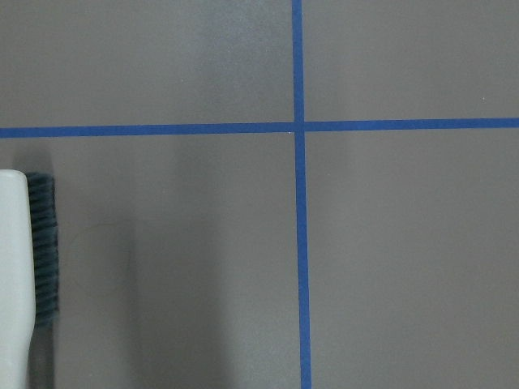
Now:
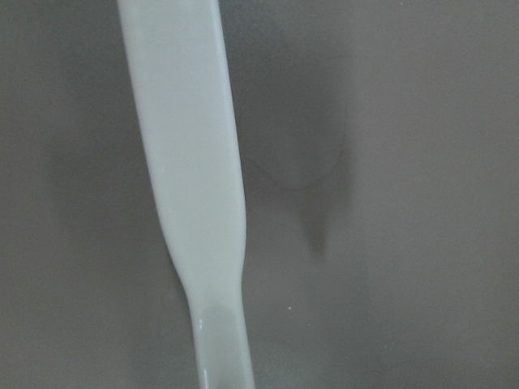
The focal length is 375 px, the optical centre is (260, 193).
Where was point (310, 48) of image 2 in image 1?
[108, 216]
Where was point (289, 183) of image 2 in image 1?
[92, 294]
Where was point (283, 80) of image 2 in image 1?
[91, 234]
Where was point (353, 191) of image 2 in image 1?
[133, 301]
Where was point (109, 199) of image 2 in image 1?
out of view
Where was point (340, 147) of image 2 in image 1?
[125, 273]
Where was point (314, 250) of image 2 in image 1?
[106, 337]
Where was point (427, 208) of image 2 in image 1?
[182, 315]
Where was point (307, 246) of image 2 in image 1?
[102, 335]
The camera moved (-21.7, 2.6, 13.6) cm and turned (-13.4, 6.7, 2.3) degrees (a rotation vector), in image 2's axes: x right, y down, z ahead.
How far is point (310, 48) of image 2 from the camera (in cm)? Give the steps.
Same point in image 1: (108, 216)
Lens distortion: small
With the camera's turn undone = (108, 216) rotated by (13.4, -6.7, -2.3) degrees = (51, 134)
Parallax in x = 51 - 310 = -259 px
Pixels from centre = 51 - 260 = -209 px
Depth = (focal length · move right - pixels from centre · move ahead) / parallax = (375 · (-21.7) - (-209) · 13.6) / (-259) = (-8137.5 - (-2842.4)) / (-259) = -5295.1 / (-259) = 20.4 cm
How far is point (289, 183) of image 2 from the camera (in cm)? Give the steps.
Same point in image 1: (92, 294)
Lens distortion: small
With the camera's turn undone = (92, 294) rotated by (13.4, -6.7, -2.3) degrees = (46, 215)
Parallax in x = 46 - 289 = -243 px
Pixels from centre = 46 - 260 = -214 px
Depth = (focal length · move right - pixels from centre · move ahead) / parallax = (375 · (-21.7) - (-214) · 13.6) / (-243) = (-8137.5 - (-2910.4)) / (-243) = -5227.1 / (-243) = 21.5 cm
